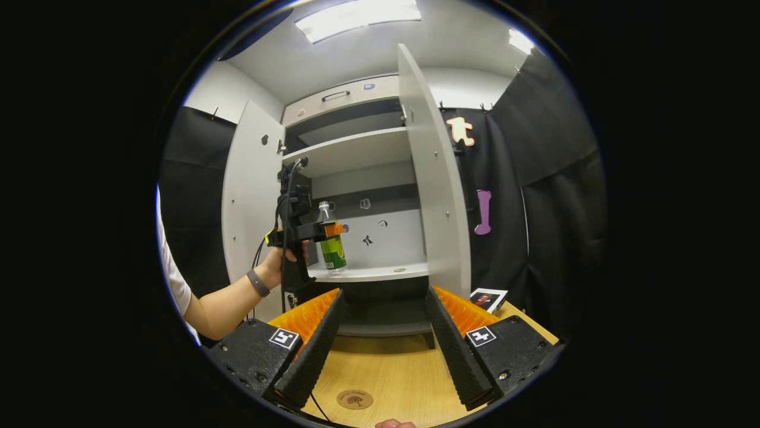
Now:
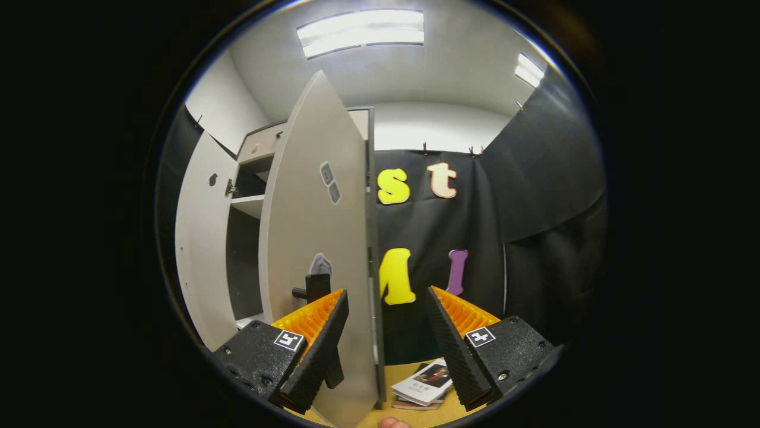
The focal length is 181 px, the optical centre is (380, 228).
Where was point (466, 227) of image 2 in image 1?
[487, 172]
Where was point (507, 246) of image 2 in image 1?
[524, 188]
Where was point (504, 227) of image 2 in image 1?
[520, 172]
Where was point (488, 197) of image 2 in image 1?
[502, 146]
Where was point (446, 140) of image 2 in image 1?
[459, 98]
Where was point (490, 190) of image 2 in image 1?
[503, 141]
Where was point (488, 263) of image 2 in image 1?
[510, 202]
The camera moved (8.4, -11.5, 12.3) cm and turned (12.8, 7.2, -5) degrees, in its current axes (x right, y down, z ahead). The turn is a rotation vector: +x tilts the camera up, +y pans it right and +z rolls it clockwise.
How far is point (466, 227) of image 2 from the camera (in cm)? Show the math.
In image 1: (487, 172)
Lens distortion: too large to triangulate
Depth ≈ 80.5 cm
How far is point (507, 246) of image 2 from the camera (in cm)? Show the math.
In image 1: (524, 188)
Lens distortion: too large to triangulate
Depth ≈ 73.1 cm
